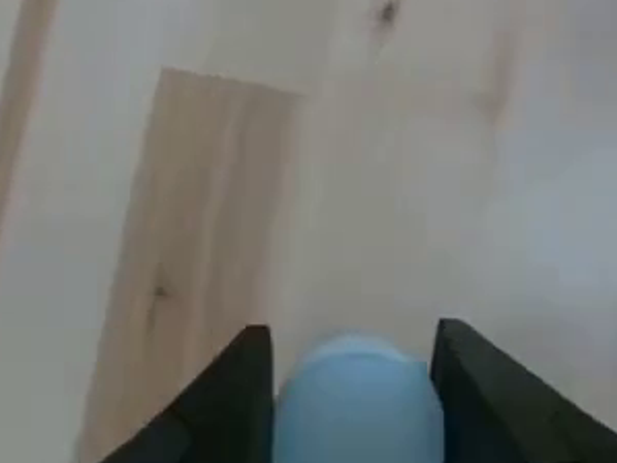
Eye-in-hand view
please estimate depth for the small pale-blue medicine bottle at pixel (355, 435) about 89 mm
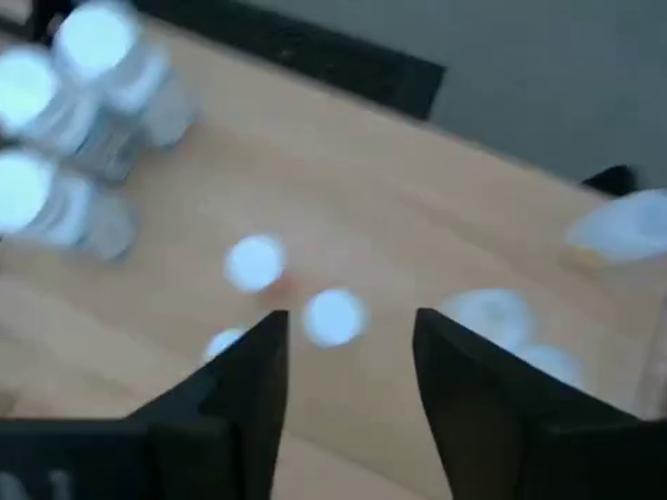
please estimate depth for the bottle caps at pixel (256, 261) about 276 mm
